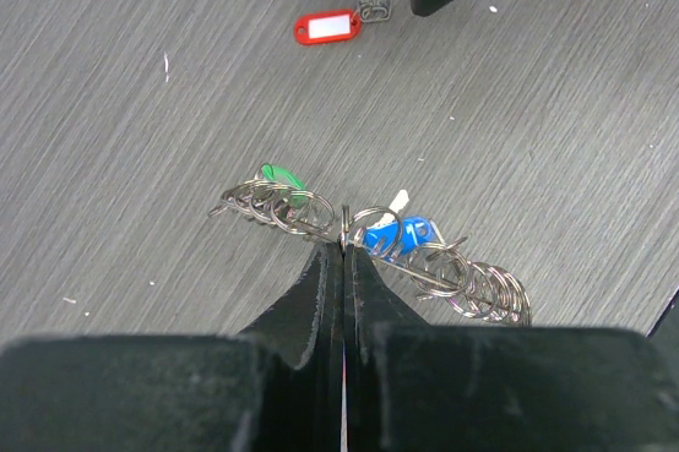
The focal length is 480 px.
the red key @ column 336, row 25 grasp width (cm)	2.2
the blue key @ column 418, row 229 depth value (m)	0.314
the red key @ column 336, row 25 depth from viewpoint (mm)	338
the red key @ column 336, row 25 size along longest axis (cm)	4.8
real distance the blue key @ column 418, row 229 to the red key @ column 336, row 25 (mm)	154
